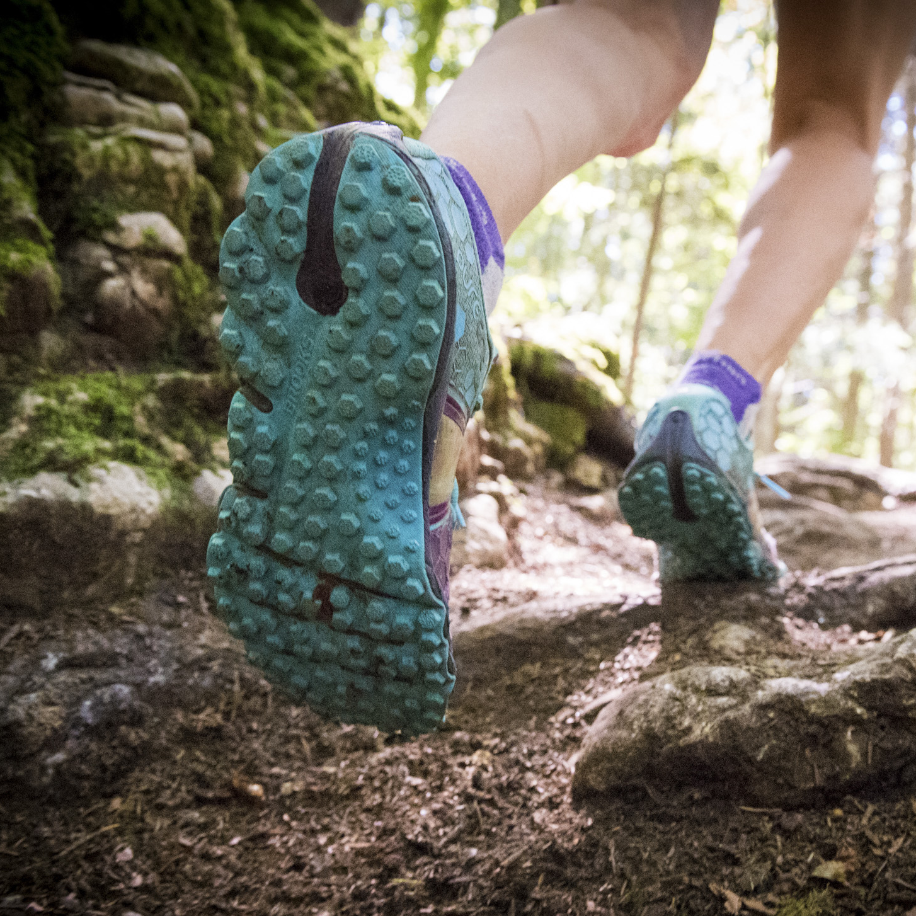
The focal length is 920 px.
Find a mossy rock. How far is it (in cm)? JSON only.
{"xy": [113, 426], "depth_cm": 67.4}
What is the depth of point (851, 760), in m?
0.488
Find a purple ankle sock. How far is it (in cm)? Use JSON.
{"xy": [481, 232], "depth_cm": 44.8}
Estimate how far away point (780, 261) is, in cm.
68.6
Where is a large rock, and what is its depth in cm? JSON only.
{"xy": [797, 721], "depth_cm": 50.0}
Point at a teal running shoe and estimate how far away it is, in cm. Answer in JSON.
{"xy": [347, 422], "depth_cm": 42.6}
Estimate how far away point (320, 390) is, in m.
0.425
